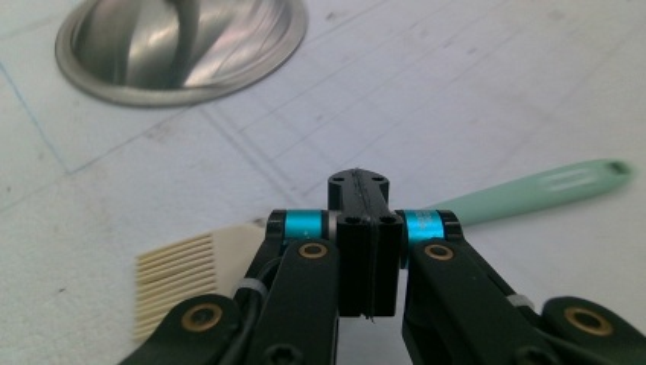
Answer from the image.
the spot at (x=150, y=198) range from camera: 5in.
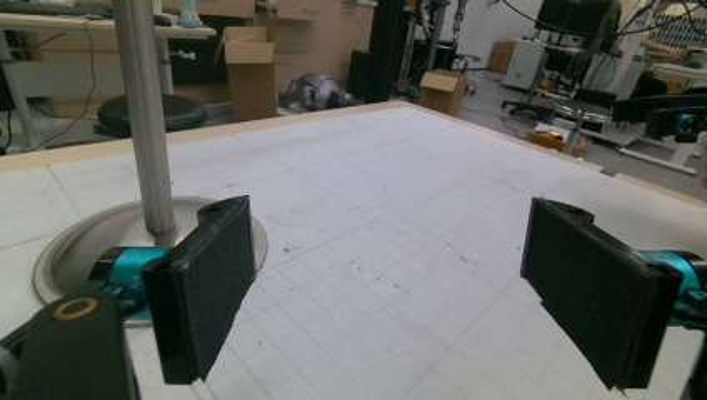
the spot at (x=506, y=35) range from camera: 196in.
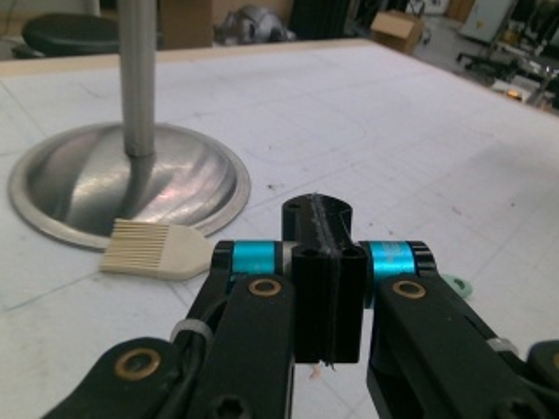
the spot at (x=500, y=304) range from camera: 9in.
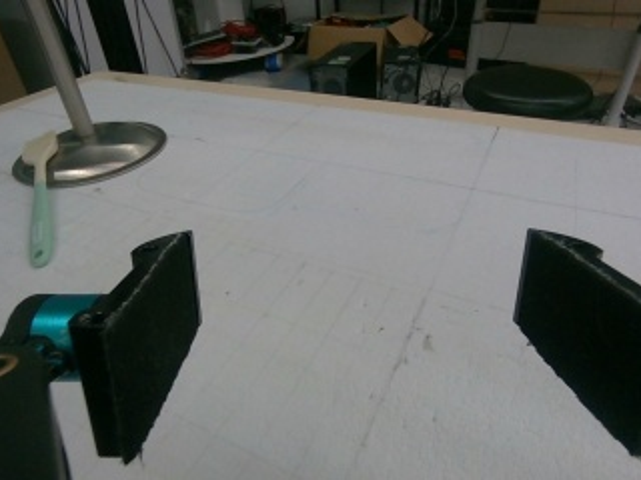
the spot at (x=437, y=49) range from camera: 96in.
